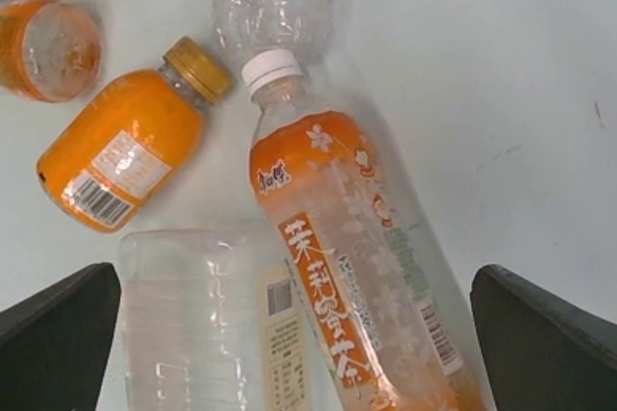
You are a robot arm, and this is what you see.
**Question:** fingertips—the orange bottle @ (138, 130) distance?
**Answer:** approx 21.1cm

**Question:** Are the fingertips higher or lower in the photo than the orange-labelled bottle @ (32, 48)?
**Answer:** lower

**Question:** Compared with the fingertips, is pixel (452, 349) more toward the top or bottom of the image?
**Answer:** bottom

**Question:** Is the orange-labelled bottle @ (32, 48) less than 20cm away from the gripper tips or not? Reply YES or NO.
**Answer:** NO

